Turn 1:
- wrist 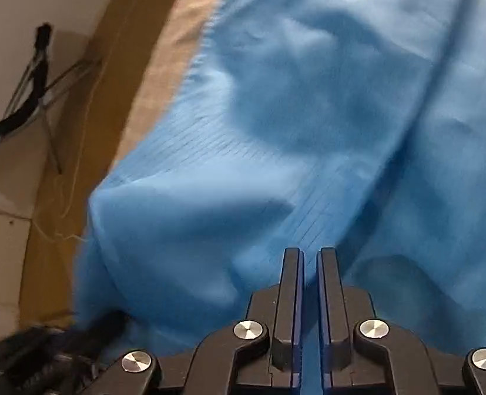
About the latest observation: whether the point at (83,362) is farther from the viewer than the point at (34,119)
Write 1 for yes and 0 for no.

0

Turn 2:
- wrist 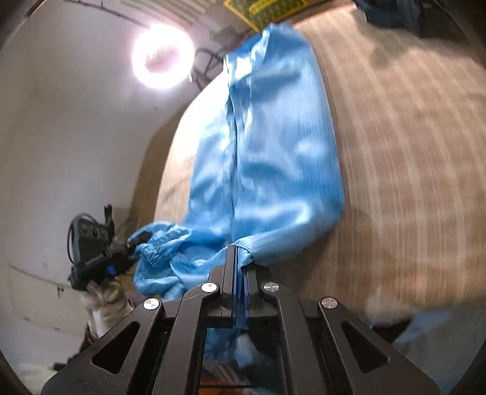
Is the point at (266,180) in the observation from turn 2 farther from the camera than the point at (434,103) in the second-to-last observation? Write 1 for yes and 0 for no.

1

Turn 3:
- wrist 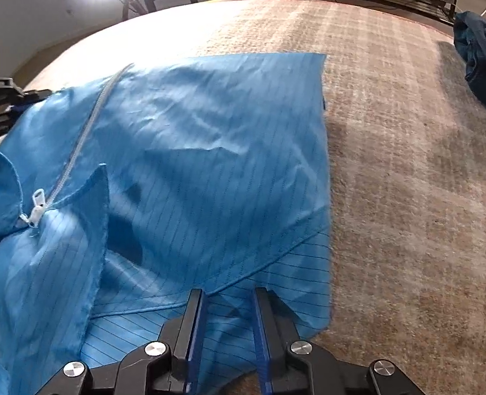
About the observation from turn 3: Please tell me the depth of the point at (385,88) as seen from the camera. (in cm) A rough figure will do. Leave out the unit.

19

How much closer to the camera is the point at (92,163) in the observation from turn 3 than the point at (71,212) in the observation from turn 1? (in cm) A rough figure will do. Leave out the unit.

126

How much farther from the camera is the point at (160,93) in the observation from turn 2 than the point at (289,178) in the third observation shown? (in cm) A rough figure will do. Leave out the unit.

161

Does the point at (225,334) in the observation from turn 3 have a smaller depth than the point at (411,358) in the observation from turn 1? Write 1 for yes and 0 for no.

0

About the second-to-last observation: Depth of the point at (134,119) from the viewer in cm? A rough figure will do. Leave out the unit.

205

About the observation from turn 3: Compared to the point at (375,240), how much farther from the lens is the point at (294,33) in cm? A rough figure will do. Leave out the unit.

13

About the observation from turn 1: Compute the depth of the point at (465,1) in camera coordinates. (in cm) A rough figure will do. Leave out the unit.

11

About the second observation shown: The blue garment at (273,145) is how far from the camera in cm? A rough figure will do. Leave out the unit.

21

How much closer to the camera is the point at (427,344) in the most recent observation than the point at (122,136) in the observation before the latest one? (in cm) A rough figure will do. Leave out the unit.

194

